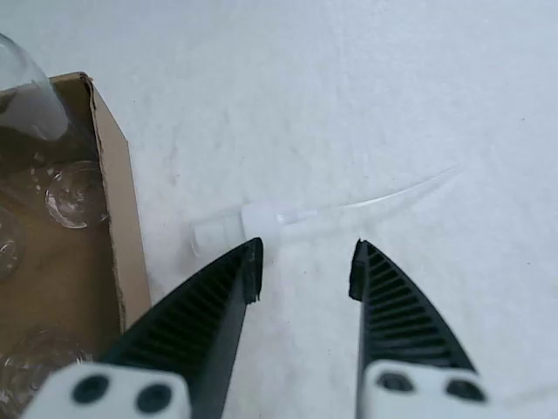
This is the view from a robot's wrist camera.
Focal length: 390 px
How far into the scene is the table seen at (x=418, y=87), counting from the camera (centimetres)?
Answer: 25.6cm
Which is closer to where the photo was taken from, the spot at (x=470, y=85) or the spot at (x=304, y=291)?
Answer: The spot at (x=304, y=291)
Determine whether the spot at (x=304, y=282) is located at a distance greater than 30cm from the camera. (Y/N)
Answer: N
what depth is the spot at (x=154, y=180) at
I need it in centimetres.
Answer: 22.1cm
Range to the spot at (x=501, y=373) (centimetres)?
Answer: 17.8cm
How far apart, point to point, are the spot at (x=173, y=328) and the spot at (x=154, y=180) (centimetres)?
Answer: 14.4cm
Determine whether the spot at (x=173, y=328) or the spot at (x=65, y=76) is closer to the camera.
Answer: The spot at (x=173, y=328)
Please estimate how far the table seen at (x=418, y=87) lies from the spot at (x=65, y=76). I need it in centimetres.
Answer: 20.2cm
